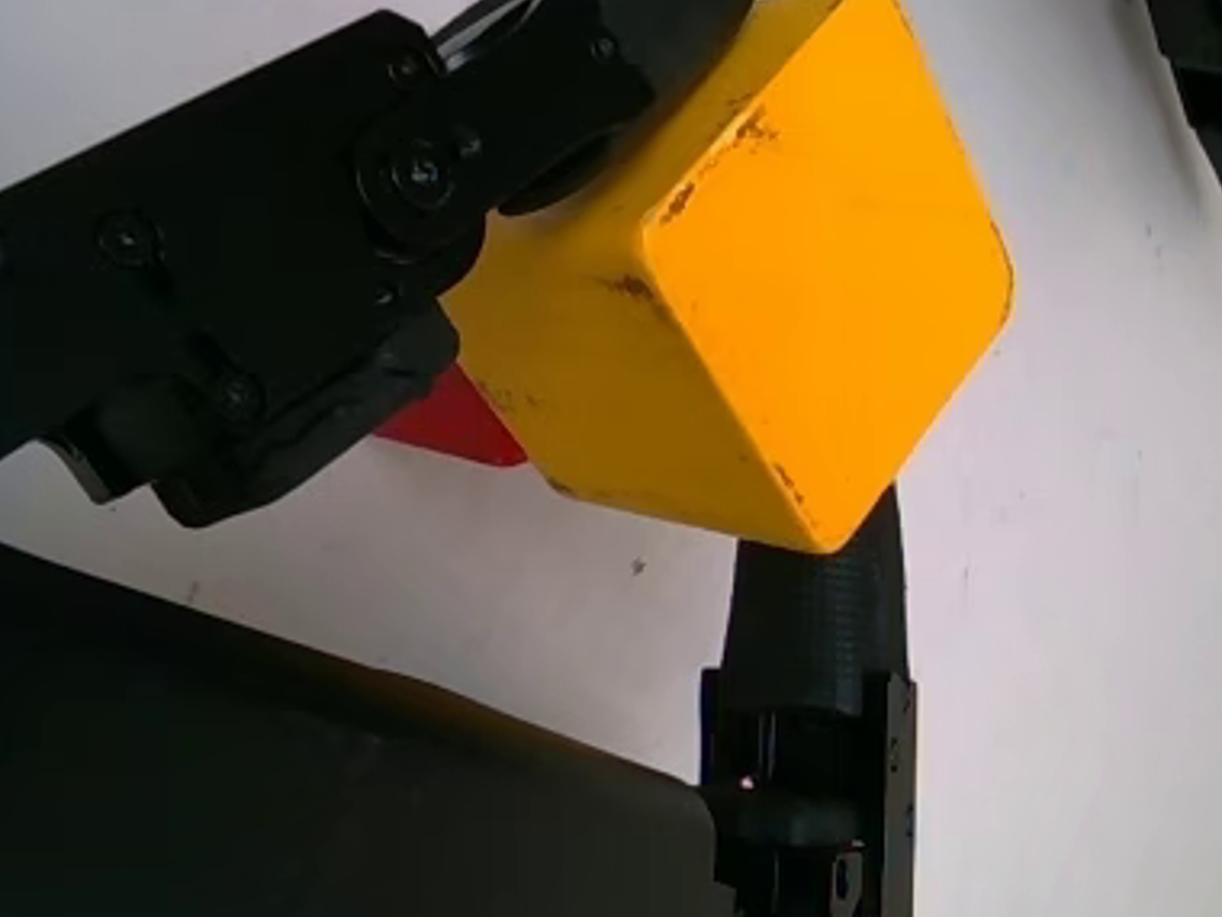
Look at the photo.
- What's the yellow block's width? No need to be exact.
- 7 centimeters
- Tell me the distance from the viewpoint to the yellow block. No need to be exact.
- 13 centimeters
